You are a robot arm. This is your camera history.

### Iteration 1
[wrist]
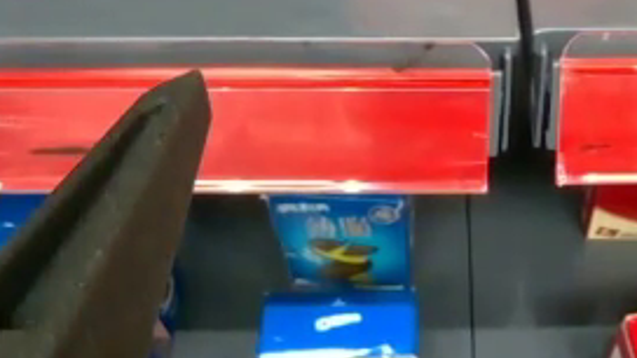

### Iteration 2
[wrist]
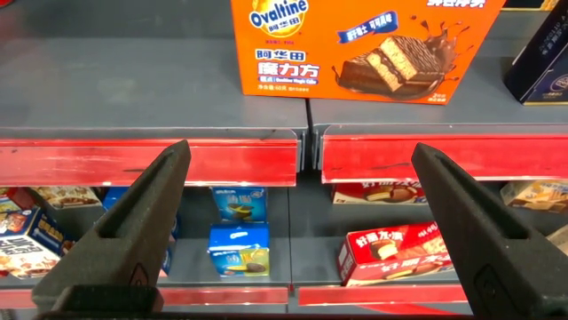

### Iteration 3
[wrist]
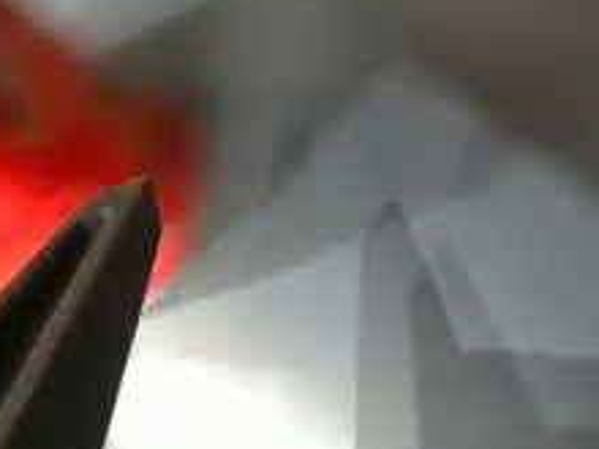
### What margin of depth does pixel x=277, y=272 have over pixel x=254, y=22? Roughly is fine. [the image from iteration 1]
Approximately 400 mm

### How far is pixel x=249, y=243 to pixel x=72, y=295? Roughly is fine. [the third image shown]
Approximately 127 mm

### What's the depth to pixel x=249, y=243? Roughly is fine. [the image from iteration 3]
Approximately 227 mm

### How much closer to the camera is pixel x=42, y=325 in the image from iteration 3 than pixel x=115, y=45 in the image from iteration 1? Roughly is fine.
140 mm

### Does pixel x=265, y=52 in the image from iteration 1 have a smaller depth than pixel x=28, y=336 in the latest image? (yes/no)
No

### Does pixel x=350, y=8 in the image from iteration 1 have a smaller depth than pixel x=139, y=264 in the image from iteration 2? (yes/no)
No

